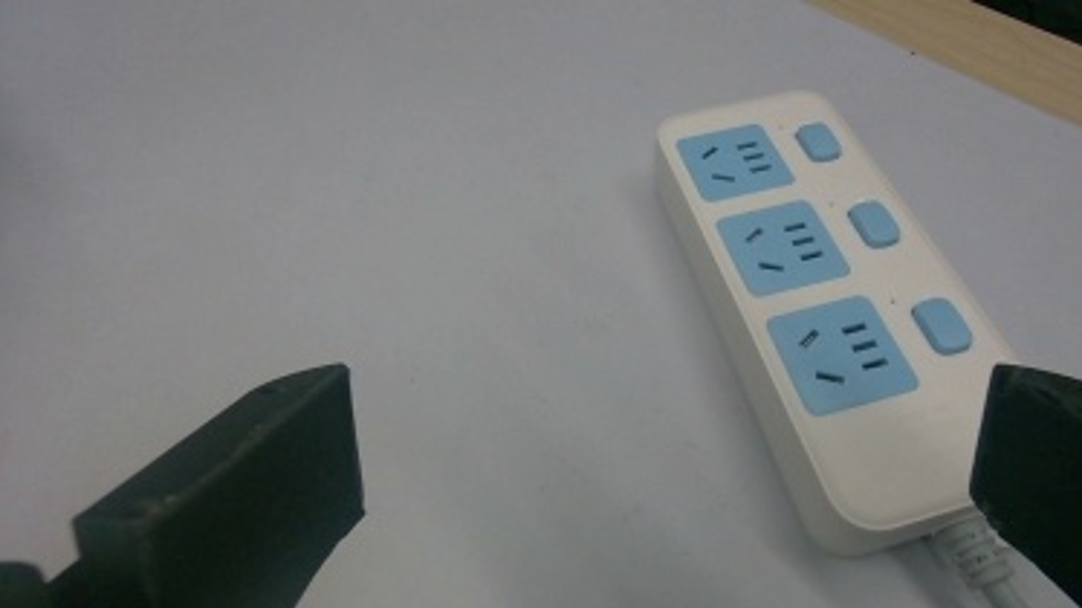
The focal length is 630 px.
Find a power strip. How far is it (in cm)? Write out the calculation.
Position in the image: (866, 343)
Opposite edges: (733, 355), (945, 262)
Apparent size = √((945 − 733)² + (355 − 262)²) = 232 px
Real size ≈ 7.3 cm
Depth = focal length × real size / apparent size = 630 × 7.3 / 232 = 19.8 cm
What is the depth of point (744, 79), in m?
0.298
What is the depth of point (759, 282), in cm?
19.6
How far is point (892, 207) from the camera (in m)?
0.211
